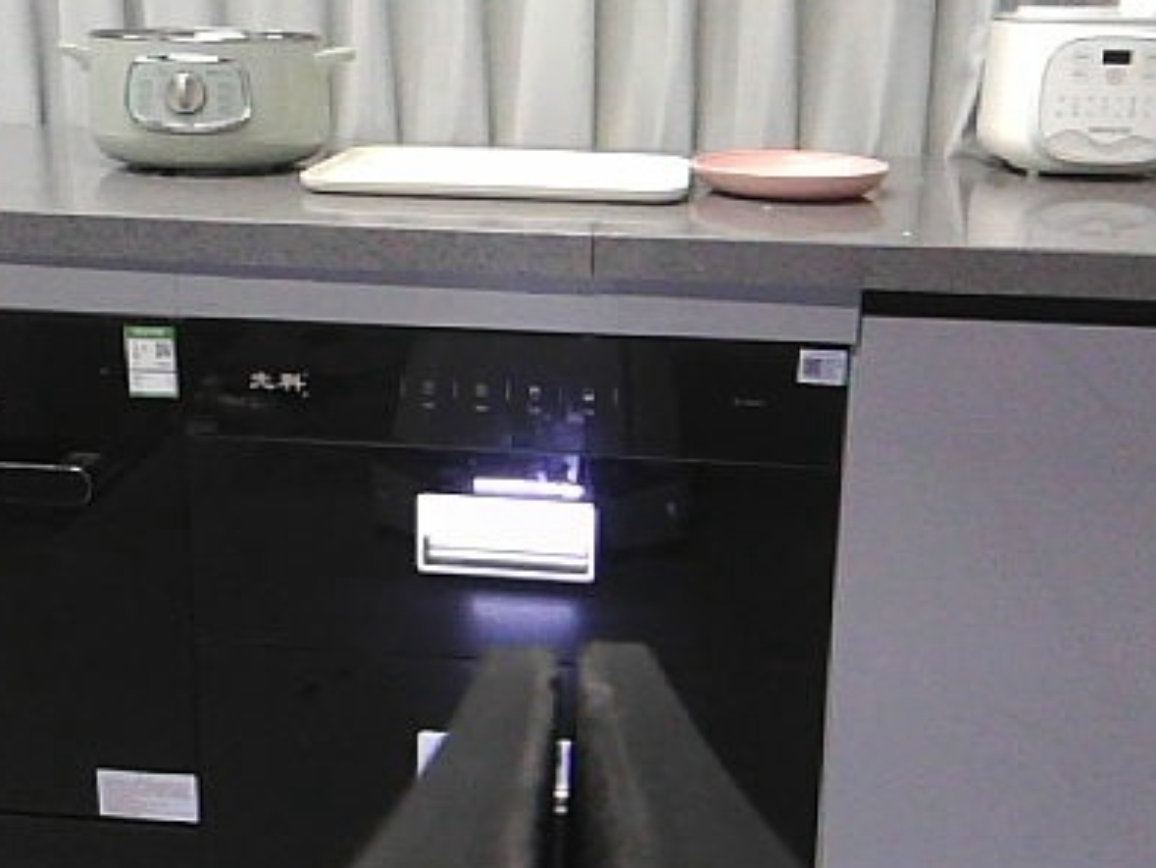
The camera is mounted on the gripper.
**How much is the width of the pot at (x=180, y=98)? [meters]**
0.145

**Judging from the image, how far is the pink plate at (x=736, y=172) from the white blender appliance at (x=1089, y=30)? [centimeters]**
44.5

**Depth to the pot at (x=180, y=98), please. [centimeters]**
150.3

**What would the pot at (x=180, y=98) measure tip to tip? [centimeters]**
24.6

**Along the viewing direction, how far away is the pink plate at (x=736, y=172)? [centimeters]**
141.5

